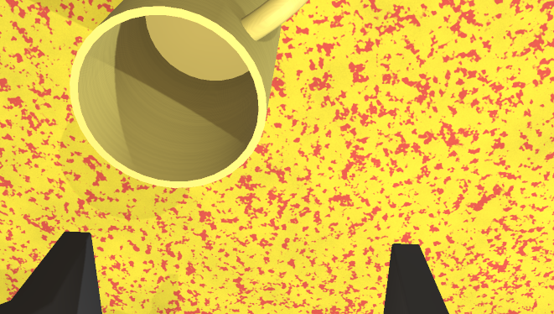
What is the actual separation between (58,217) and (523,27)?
292 mm

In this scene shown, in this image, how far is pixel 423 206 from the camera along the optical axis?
378 millimetres

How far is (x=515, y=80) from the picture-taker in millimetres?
336

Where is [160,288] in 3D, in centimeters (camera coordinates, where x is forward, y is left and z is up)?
(42.1, 7.8, -8.8)

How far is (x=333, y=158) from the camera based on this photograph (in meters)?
0.36

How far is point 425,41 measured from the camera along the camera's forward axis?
32.8 cm

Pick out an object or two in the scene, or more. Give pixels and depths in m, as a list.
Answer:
- mug (184, 73): 0.340 m

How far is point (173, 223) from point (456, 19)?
20.5cm

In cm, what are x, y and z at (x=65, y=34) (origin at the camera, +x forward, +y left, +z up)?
(33.8, 11.2, 6.5)

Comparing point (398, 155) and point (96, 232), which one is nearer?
point (398, 155)

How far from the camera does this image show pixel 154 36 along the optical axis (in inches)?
13.05

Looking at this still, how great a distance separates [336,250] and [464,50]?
0.15 metres

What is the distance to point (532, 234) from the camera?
383 mm

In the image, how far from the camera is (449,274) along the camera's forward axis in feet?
1.32

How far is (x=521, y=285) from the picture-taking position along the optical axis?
0.40 metres

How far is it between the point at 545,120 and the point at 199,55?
0.19 meters
